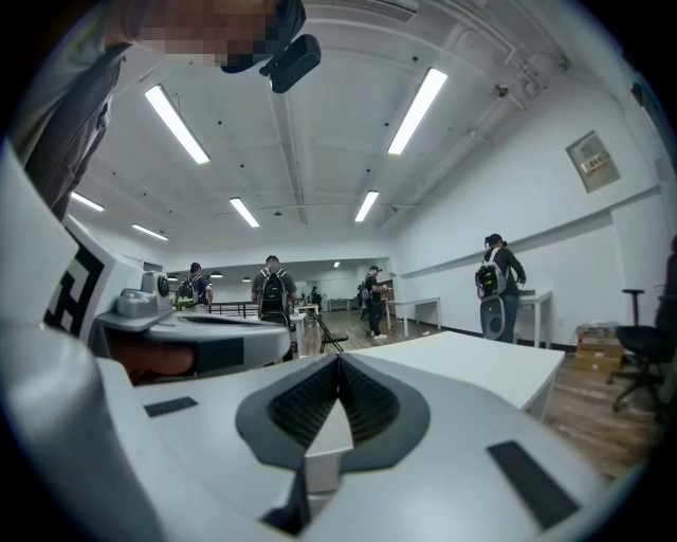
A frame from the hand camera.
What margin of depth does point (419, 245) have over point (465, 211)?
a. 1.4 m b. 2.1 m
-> a
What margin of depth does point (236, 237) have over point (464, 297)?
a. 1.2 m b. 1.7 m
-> b
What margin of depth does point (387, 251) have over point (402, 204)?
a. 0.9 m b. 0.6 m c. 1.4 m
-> c
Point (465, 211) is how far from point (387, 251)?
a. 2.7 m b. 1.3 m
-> a
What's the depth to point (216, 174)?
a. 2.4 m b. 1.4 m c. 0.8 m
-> a
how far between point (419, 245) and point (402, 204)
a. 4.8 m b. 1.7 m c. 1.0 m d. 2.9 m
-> c
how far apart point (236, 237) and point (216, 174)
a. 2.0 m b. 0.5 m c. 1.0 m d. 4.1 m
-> a
